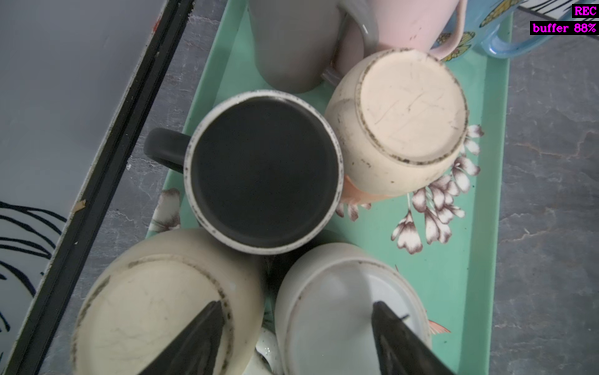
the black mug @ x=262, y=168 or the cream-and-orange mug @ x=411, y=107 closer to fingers the black mug
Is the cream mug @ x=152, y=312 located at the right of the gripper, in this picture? no
